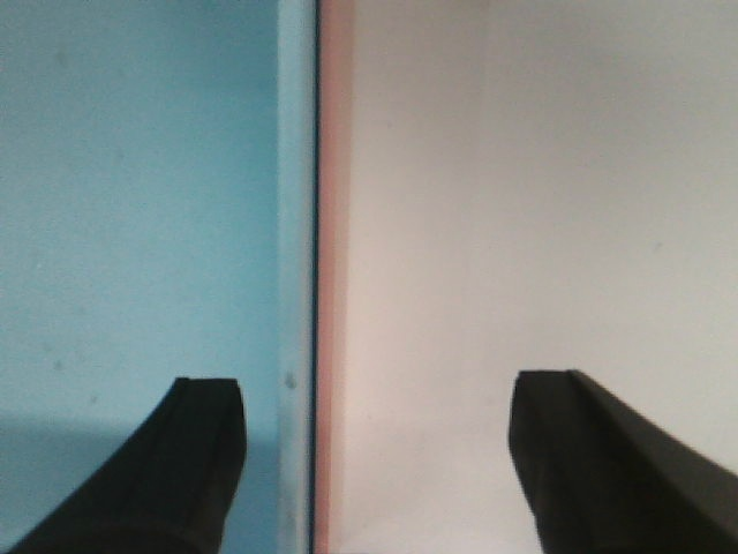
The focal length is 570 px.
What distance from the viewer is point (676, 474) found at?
3.14 inches

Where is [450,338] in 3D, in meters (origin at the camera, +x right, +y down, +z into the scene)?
(0.033, 0.032, 0.226)

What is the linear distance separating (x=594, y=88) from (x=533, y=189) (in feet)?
0.133

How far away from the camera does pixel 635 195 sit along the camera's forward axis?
208 millimetres

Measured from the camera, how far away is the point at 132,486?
0.078 meters

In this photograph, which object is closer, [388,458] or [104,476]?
[104,476]

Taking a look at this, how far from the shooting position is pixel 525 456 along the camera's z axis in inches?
4.09

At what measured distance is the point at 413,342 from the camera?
227 millimetres

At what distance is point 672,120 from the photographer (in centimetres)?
20.2

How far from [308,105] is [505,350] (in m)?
0.119

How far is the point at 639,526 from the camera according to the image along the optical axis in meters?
0.075

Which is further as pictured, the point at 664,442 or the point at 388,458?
the point at 388,458

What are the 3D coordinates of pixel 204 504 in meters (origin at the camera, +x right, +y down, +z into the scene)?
(-0.023, 0.035, 0.080)

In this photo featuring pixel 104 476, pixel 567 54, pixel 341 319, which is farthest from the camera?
pixel 341 319

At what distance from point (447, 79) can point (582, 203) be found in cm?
6.8

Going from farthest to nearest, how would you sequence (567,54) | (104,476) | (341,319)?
1. (341,319)
2. (567,54)
3. (104,476)

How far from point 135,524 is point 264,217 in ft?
0.522

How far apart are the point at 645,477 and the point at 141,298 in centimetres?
19.0

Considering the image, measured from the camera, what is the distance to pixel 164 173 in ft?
0.706

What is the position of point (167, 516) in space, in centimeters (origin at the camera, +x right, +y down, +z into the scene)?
(-2.5, 3.3, 7.3)

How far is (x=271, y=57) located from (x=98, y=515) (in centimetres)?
17.4

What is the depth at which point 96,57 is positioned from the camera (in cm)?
21.4

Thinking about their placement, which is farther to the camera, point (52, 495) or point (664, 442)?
point (52, 495)
